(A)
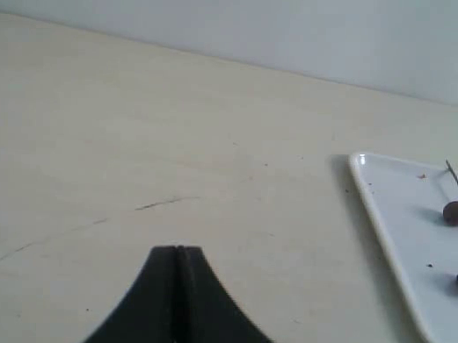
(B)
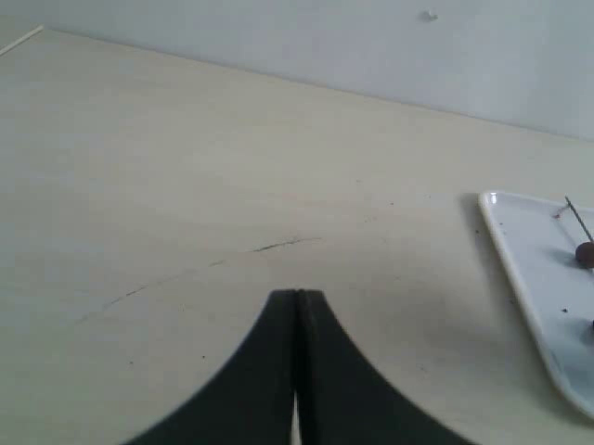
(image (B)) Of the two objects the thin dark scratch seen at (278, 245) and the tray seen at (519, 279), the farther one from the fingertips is the tray.
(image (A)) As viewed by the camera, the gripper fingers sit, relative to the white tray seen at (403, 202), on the left.
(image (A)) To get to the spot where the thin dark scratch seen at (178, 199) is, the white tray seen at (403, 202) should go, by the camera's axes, 24.6 centimetres to the left, 0.7 centimetres up and 5.9 centimetres back.
